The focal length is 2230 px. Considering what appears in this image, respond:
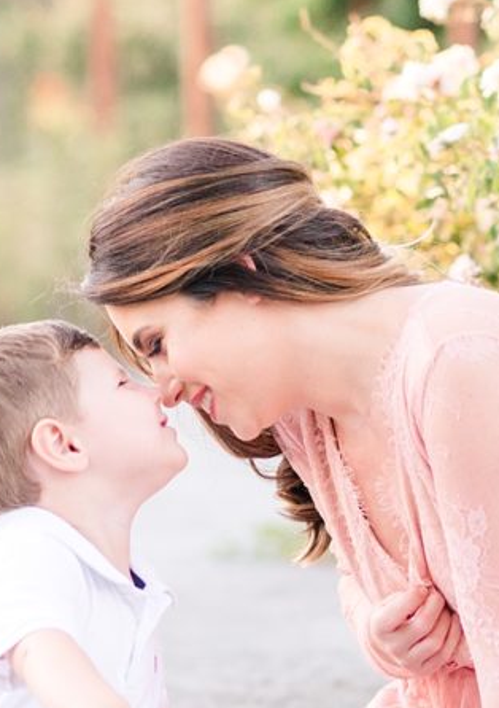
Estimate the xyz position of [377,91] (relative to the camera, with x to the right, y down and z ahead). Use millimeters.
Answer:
(261, -534, 4541)

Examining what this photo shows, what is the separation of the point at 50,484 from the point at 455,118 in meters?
1.61

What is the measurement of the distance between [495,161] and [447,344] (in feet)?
4.57

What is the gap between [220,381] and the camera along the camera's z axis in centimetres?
264

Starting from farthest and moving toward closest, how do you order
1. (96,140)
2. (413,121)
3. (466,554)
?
1. (96,140)
2. (413,121)
3. (466,554)

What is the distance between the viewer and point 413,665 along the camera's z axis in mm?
2647

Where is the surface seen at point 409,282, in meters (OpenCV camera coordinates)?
(0.20, -0.09, 2.72)

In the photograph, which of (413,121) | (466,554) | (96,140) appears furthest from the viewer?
(96,140)

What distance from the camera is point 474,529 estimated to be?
2453 mm

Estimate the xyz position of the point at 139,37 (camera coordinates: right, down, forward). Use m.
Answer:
(-1.05, -3.02, 21.31)

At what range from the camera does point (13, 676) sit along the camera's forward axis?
255cm

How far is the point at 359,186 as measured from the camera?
4525mm

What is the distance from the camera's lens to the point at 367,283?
2.67 m

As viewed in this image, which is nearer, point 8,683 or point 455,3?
point 8,683

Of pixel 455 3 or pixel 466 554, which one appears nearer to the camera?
pixel 466 554

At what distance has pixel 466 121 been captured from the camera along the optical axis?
409cm

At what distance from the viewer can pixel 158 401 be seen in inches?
110

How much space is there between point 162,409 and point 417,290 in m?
0.38

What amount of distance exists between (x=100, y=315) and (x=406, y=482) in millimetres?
600

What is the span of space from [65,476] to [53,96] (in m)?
23.7

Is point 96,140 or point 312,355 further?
point 96,140

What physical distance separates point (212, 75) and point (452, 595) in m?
2.77

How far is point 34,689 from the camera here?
242 cm
